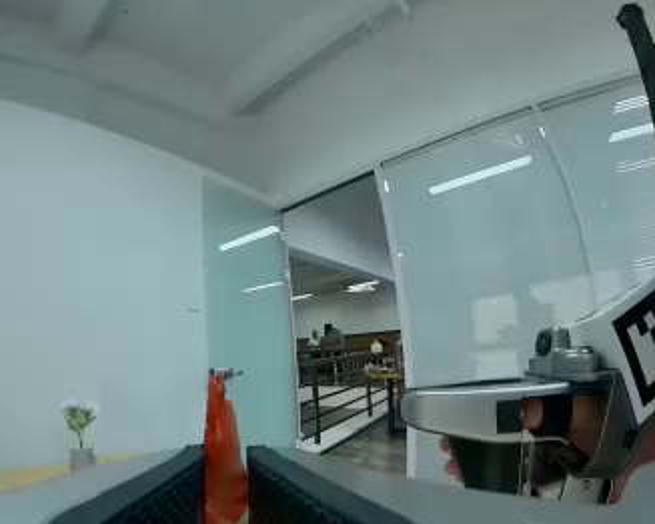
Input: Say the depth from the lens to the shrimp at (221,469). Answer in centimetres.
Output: It's roughly 8.5 cm from the lens.
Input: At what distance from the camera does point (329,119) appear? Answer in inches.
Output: 98.5 in, roughly.
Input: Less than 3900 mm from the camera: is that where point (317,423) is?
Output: Yes.
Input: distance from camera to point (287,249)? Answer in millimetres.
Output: Roughly 2587 mm.
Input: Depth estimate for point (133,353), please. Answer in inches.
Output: Maybe 50.6 in.
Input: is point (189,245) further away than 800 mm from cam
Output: Yes.
